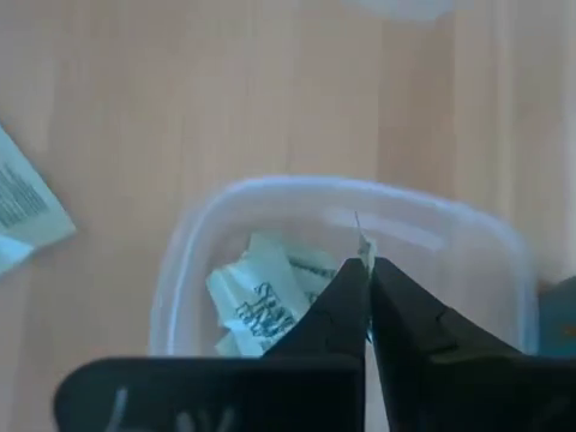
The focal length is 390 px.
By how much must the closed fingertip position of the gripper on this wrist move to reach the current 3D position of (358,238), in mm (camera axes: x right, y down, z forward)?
(15, -7, 82)

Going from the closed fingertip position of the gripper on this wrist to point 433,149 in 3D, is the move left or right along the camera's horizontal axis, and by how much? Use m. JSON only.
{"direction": "right", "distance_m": 0.060}

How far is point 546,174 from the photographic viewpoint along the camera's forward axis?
0.774 feet

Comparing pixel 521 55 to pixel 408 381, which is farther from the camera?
pixel 521 55

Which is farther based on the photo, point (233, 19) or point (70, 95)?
point (233, 19)

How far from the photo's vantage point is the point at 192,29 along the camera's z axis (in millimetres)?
173

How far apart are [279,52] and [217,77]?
0.03 metres

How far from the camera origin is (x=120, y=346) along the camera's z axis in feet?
0.51

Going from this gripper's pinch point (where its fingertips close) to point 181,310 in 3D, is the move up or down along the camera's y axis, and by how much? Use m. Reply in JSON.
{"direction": "down", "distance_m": 0.020}

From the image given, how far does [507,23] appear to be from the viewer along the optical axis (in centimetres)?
23.5

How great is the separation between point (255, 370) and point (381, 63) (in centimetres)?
19.9

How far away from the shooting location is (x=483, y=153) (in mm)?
220

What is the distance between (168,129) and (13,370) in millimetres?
103

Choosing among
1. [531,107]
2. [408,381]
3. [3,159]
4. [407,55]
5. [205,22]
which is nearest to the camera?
[408,381]

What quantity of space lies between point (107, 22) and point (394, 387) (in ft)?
0.56

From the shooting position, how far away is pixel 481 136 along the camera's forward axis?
0.22 meters

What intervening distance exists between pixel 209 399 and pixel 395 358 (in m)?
0.05

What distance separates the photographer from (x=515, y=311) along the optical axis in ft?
0.72

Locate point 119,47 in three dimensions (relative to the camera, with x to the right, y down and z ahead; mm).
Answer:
(-68, -68, 163)

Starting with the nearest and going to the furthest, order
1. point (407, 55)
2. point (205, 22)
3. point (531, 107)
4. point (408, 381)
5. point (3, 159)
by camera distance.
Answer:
point (408, 381), point (3, 159), point (205, 22), point (407, 55), point (531, 107)

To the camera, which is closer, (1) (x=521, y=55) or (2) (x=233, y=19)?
(2) (x=233, y=19)

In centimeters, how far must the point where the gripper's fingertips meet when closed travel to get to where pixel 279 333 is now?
6.4

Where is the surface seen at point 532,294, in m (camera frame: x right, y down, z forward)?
(0.146, 0.047, 0.221)

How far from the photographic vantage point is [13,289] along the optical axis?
0.15m

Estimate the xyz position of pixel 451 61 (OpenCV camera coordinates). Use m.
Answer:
(0.095, -0.089, 0.218)

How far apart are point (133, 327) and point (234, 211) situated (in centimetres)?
6.0

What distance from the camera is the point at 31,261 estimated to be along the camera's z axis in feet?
0.49
